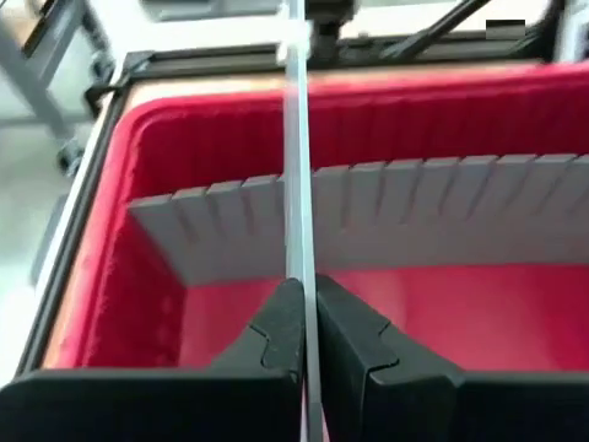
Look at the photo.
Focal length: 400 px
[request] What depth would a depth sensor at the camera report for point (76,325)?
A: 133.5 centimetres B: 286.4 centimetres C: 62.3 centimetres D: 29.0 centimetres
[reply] D
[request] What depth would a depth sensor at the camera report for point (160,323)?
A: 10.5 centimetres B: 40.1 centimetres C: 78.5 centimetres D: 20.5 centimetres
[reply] B
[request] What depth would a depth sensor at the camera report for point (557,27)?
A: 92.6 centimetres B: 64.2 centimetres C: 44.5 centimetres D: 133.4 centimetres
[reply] B
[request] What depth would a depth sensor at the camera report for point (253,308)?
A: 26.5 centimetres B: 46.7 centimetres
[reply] B
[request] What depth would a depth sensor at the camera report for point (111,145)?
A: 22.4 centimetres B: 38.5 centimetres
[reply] B
